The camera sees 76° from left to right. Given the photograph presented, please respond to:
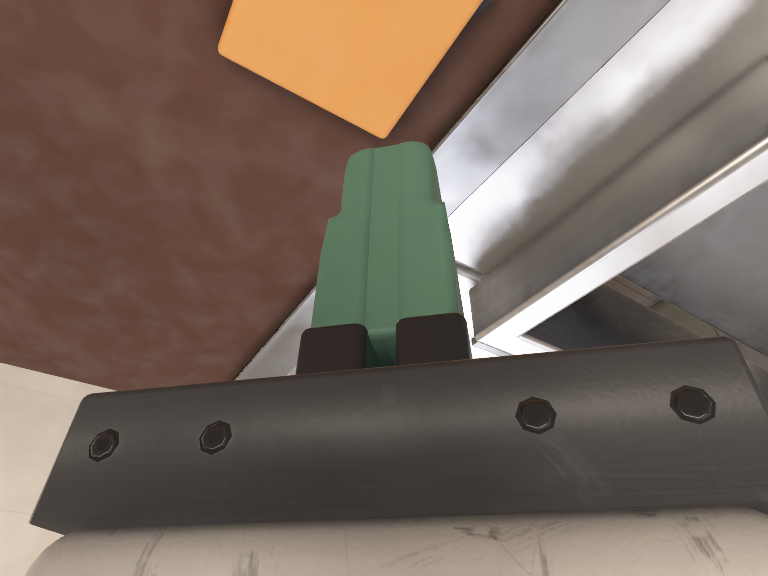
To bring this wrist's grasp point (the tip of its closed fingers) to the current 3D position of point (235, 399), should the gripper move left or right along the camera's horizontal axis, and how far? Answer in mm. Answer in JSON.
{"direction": "left", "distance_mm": 26}

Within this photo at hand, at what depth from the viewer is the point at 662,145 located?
416 mm

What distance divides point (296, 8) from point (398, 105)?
0.320ft

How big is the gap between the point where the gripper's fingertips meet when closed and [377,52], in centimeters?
26.1

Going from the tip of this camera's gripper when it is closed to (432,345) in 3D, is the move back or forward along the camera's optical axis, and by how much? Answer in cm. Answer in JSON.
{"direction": "back", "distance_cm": 5.3}

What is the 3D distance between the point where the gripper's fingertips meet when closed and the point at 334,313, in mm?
52

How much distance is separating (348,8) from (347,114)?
7.8 centimetres

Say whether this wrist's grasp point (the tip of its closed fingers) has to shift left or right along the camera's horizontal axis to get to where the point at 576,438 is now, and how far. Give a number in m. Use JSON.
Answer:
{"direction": "right", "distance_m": 0.018}

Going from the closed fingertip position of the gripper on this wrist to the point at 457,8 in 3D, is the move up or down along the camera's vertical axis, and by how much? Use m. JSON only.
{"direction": "up", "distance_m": 0.161}

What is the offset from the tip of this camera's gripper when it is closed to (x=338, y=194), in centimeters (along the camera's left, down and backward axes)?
(4.8, -6.7, -34.3)

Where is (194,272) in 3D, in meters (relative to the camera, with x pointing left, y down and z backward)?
(0.216, -0.018, -0.565)

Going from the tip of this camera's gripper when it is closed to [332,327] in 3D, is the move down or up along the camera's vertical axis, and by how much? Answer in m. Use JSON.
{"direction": "down", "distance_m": 0.028}

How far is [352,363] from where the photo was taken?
0.08 meters

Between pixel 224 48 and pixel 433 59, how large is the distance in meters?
0.15

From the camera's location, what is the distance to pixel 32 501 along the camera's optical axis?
4.031 feet

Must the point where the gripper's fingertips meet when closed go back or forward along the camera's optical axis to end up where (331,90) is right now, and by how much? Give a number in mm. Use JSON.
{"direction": "forward", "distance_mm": 240}

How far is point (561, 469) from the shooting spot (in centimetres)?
5.7

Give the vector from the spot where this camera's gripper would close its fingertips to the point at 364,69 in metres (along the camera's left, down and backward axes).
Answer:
(0.019, -0.136, -0.227)

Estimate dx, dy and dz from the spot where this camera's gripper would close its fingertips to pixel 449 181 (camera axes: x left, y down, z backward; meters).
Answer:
(-0.054, -0.073, -0.314)

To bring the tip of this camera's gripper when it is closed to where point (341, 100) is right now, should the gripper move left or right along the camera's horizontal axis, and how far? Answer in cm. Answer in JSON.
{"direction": "left", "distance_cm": 3.7}
